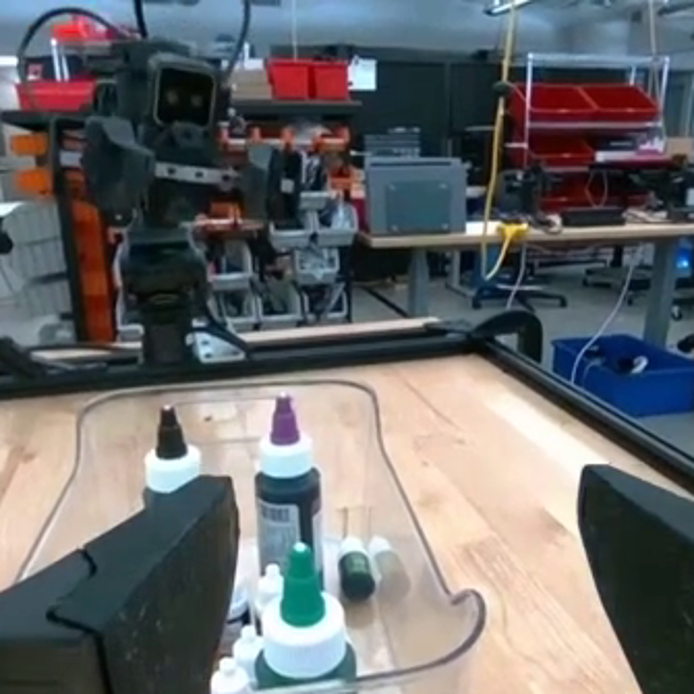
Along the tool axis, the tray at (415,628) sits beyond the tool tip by 0.19 metres.
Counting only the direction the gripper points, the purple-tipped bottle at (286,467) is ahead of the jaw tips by 0.15 metres.
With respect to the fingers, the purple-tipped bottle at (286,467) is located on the left.
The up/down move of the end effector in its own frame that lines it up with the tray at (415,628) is 0.20 metres down.
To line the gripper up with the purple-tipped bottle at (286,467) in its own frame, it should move 0.04 metres left and 0.08 metres down.
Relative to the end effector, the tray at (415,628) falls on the right.
